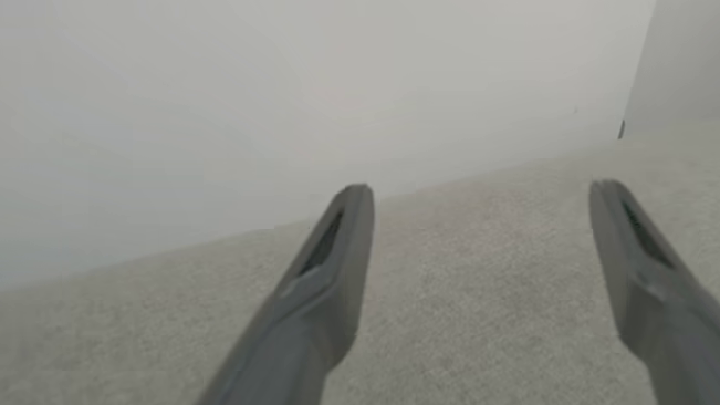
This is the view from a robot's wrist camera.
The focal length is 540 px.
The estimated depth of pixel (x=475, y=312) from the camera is 24.0 cm.
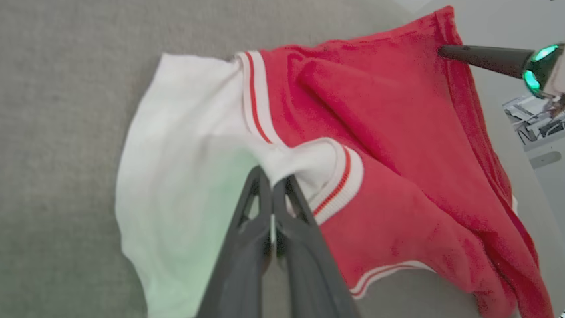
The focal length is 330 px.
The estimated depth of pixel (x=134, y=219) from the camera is 14.2 cm.
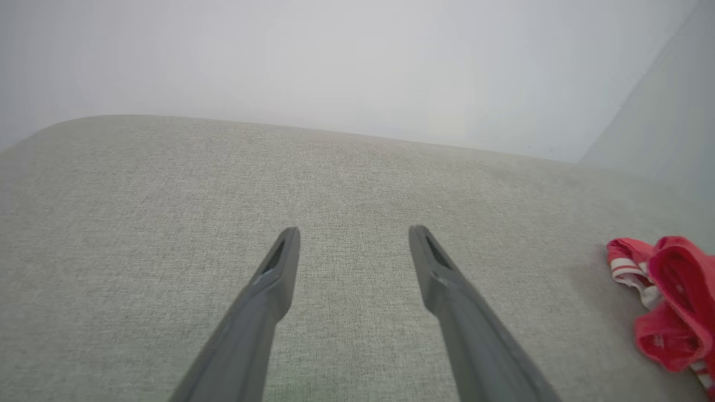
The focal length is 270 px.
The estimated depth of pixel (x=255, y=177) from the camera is 26.2 cm.
